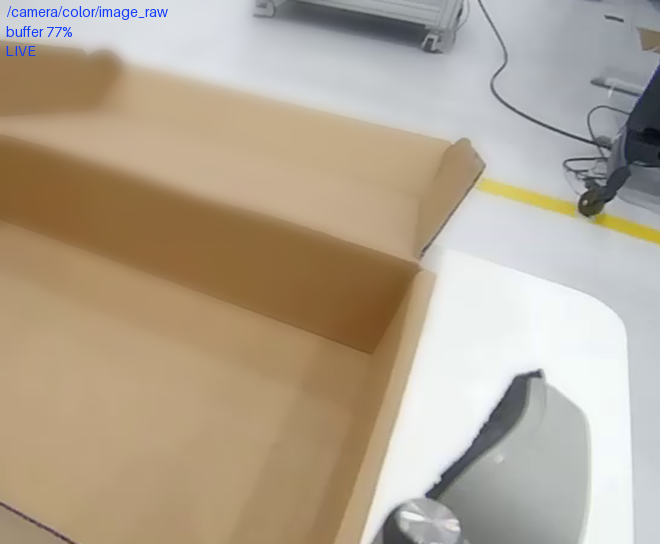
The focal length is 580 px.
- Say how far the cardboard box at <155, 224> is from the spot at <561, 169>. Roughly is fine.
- 2109 mm
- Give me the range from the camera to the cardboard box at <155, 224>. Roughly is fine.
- 360 mm
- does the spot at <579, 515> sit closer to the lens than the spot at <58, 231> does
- yes
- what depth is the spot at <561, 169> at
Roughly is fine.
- 2271 mm
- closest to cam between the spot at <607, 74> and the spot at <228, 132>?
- the spot at <228, 132>
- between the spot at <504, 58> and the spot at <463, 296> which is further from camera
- the spot at <504, 58>
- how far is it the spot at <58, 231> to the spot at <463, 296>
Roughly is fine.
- 288 mm
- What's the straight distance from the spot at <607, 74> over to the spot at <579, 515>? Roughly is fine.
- 3416 mm
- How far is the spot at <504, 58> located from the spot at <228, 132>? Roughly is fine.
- 2820 mm
